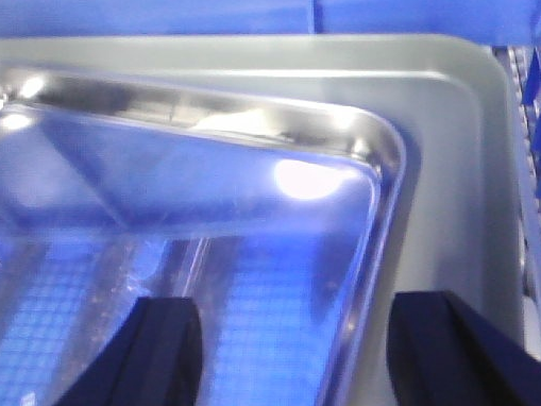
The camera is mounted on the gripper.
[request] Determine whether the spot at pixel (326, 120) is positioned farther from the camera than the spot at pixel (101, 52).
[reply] No
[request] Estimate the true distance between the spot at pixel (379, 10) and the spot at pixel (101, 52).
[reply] 13.8 cm
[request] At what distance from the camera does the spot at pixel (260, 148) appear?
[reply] 25.5 cm
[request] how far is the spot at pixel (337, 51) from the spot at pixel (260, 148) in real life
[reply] 5.8 cm
